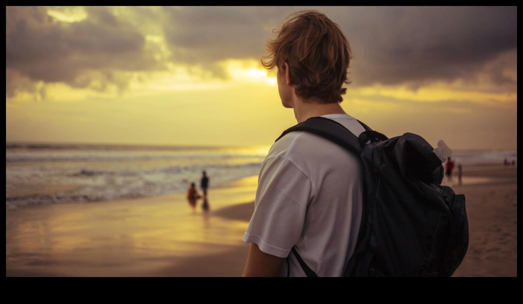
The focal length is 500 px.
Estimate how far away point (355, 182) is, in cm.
123.3
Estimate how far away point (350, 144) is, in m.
1.232
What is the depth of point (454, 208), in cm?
120.2
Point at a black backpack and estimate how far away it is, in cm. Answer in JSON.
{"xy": [398, 206], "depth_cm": 119.9}
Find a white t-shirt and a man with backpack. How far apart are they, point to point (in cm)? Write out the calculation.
White t-shirt: pixel (309, 202), depth ≈ 121.0 cm
Man with backpack: pixel (345, 178), depth ≈ 121.7 cm
Difference across the image ≈ 10.6 cm
Depth difference = 121.7 - 121.0 = 0.7 cm
Distance = sqrt(difference across the image^2 + depth difference^2) = sqrt(10.6^2 + 0.7^2) = 10.6 cm
